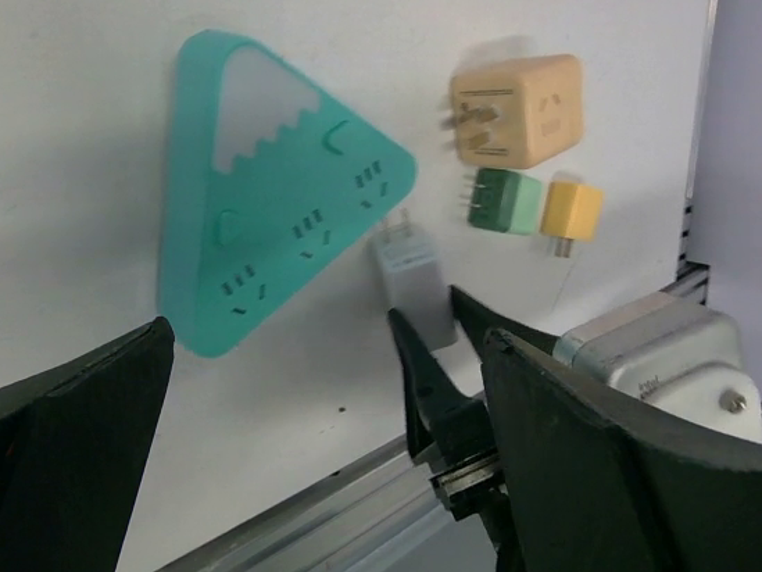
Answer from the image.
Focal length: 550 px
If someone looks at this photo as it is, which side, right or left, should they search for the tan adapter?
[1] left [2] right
2
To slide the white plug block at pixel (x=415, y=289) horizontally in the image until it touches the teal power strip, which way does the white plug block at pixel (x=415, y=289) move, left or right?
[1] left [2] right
1
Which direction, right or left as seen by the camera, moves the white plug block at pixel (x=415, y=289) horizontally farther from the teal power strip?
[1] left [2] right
2
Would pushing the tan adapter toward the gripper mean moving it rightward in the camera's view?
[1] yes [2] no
2
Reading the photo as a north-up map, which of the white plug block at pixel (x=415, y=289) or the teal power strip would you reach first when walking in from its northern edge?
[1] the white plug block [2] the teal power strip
2
